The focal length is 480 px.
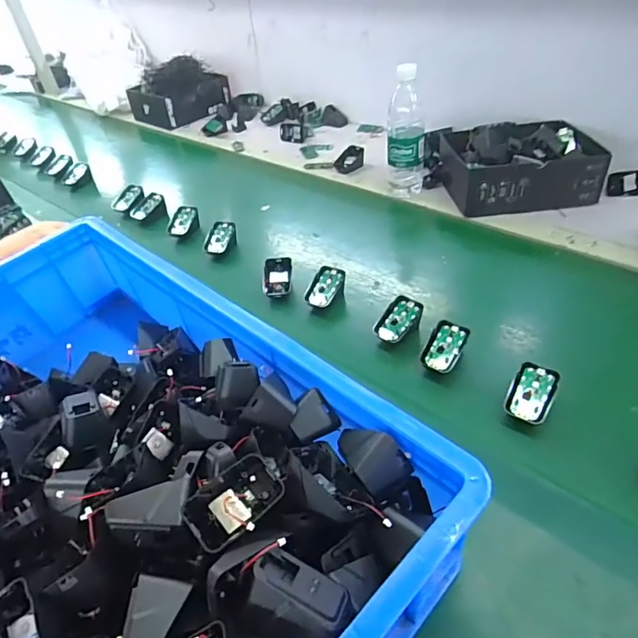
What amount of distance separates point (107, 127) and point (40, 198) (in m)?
0.507

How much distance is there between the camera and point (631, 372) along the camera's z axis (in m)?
0.723

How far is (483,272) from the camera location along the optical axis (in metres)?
0.913

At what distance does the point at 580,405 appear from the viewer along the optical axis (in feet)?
2.778

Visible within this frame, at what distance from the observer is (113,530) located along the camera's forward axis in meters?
0.364

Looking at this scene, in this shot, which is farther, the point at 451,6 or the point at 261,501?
the point at 451,6

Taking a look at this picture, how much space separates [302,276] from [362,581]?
508mm

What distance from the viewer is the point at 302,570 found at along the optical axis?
32.1 centimetres

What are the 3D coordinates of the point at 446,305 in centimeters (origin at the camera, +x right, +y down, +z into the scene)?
(26.7, -2.8, 101.2)

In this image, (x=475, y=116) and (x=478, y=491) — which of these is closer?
(x=478, y=491)

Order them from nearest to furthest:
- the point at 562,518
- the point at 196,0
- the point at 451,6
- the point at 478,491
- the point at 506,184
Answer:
1. the point at 478,491
2. the point at 562,518
3. the point at 506,184
4. the point at 451,6
5. the point at 196,0

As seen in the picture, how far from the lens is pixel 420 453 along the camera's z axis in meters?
0.372

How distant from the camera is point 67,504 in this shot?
0.417 metres

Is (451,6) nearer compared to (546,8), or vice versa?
(546,8)

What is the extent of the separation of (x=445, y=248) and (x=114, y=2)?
1566 millimetres

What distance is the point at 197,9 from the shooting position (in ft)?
4.865

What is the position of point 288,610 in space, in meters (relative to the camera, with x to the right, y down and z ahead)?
(-0.019, 0.183, 0.304)

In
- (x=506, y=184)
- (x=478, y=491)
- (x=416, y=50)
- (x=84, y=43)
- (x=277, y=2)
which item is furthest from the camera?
(x=84, y=43)

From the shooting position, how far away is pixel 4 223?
103.3 cm

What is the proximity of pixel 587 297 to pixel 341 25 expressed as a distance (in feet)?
2.964

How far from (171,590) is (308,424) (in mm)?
161

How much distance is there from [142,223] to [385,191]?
50.3 cm

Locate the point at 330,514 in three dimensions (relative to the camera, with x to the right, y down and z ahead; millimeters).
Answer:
(8, 142, 351)
